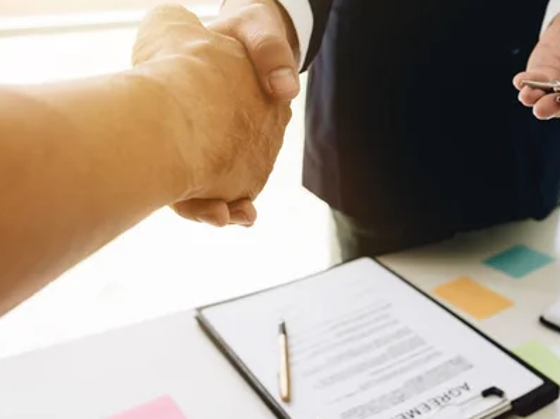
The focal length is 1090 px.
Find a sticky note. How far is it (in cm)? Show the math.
Position in the image: (473, 298)
Edge pixels: (436, 288), (511, 306)
Span in pixels = sqrt((511 - 436)^2 + (306 - 288)^2) = 77 px
Actual span: about 7.0 cm
Distance = focal length * actual span / span in pixels = 1090 * 7.0 / 77 = 99.1 cm
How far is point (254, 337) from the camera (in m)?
0.912
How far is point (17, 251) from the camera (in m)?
0.641
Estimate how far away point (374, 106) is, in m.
1.144
